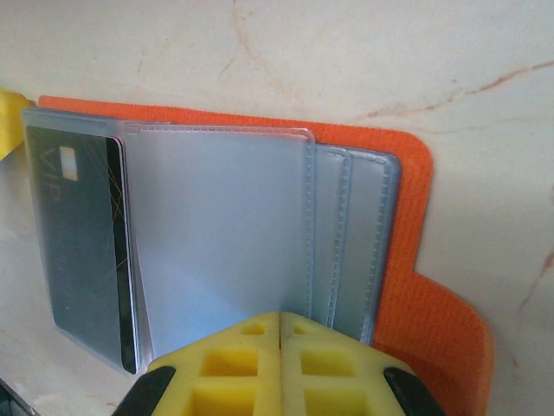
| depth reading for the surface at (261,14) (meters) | 0.081 |
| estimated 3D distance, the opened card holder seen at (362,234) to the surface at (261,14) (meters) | 0.057 |
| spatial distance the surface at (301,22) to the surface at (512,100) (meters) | 0.046 |
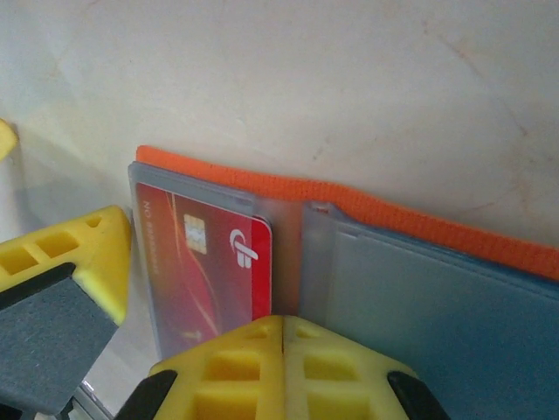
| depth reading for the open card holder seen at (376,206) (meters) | 0.075 |
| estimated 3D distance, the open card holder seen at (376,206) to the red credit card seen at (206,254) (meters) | 0.056 |
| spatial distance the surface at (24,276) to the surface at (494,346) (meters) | 0.115 |
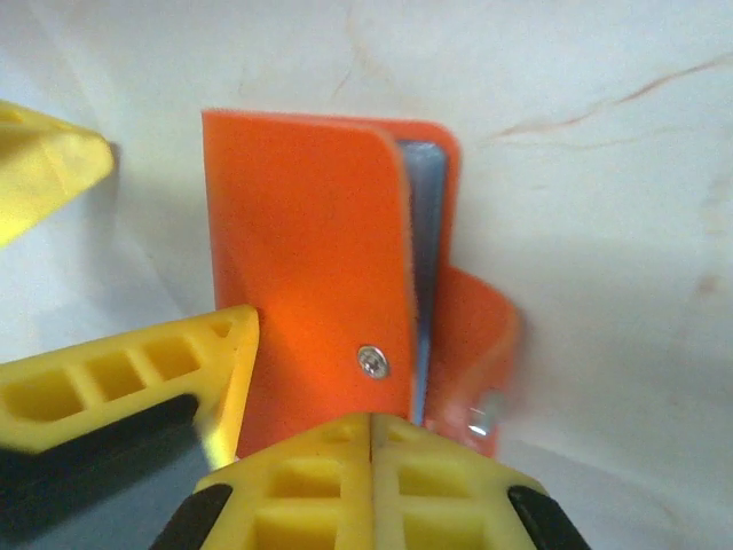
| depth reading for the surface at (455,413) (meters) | 0.110 |
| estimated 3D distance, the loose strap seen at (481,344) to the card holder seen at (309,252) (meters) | 0.044 |
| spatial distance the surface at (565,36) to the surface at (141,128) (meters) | 0.137 |
